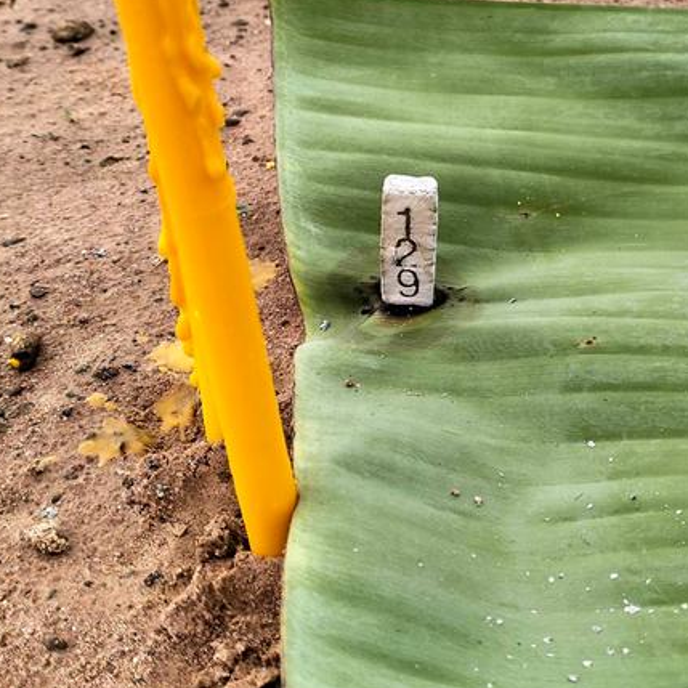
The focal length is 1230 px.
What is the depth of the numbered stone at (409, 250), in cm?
22.7
